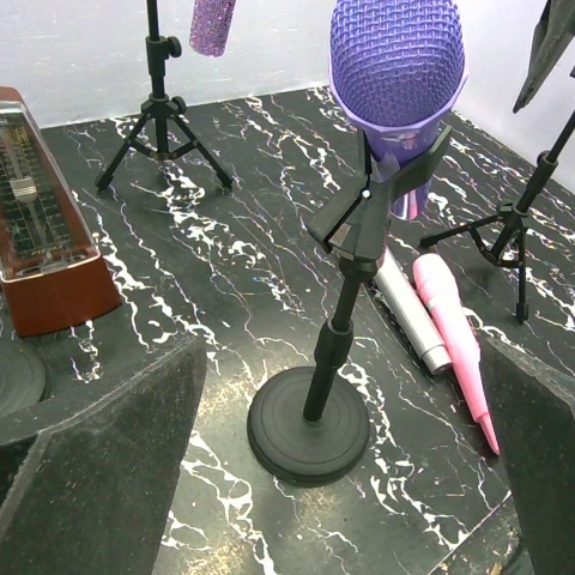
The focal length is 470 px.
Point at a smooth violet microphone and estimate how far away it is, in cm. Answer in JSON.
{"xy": [398, 54], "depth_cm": 14.1}
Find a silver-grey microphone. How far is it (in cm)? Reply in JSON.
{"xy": [403, 302], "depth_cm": 51.5}
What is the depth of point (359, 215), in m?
0.22
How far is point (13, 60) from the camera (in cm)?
56.6
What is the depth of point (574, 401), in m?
0.09
